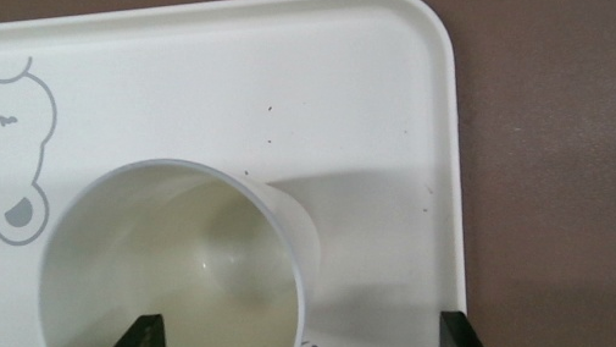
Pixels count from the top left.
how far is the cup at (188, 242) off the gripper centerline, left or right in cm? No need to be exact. 5 cm to the left.
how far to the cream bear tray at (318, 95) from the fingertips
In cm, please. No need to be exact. 9 cm.
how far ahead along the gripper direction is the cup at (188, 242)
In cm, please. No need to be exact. 4 cm.
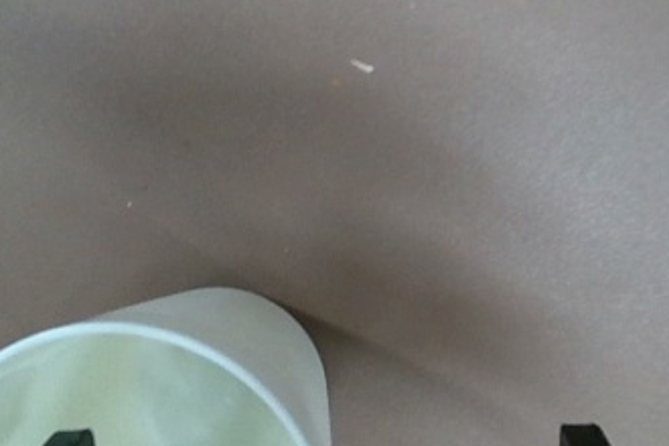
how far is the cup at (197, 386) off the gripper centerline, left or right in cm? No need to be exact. 4 cm to the left.
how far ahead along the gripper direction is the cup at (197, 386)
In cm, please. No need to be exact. 5 cm.
